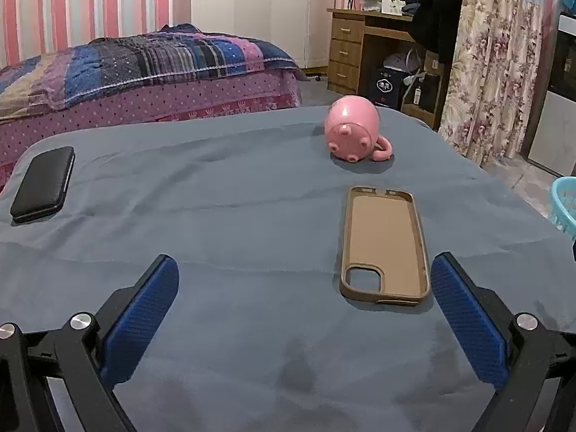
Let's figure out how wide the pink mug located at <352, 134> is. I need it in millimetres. 77 millimetres.
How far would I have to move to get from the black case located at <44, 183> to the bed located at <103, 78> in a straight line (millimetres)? 844 millimetres.
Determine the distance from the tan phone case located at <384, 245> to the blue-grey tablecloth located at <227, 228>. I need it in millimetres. 149 millimetres.
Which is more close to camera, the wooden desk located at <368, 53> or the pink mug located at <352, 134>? The pink mug.
